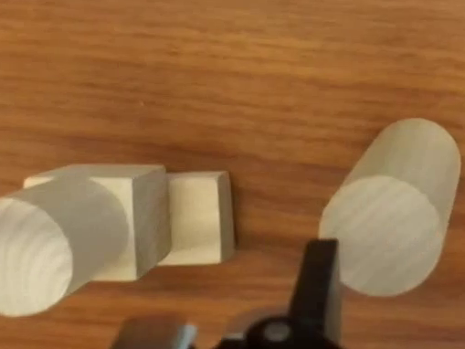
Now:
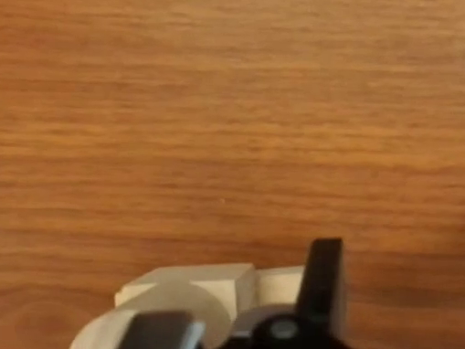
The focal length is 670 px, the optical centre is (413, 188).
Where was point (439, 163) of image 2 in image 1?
[355, 78]
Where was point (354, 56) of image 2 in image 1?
out of view
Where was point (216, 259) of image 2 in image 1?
[134, 159]
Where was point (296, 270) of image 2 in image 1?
[208, 177]
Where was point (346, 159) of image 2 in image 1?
[263, 69]
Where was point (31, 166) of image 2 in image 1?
out of view
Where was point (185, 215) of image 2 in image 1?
[106, 115]
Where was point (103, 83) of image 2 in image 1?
out of view
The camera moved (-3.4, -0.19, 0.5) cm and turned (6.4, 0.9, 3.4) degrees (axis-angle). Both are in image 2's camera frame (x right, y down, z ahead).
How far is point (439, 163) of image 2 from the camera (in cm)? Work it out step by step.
Match in image 1: (355, 78)
Lens distortion: small
With the camera's turn undone = (355, 78) rotated by (-6.4, -0.9, -3.4) degrees = (341, 158)
Disparity in x = 341 - 439 = -98 px
Pixels from centre = 341 - 413 = -72 px
Depth = (focal length * move right - pixels from centre * move ahead) / disparity = (670 * (-3.4) - (-72) * 0.5) / (-98) = (-2278 - (-36)) / (-98) = -2242 / (-98) = 22.9 cm
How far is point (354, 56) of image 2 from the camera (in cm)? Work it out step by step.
Match in image 1: out of view, so can't triangulate
Depth by eye: about 22.3 cm
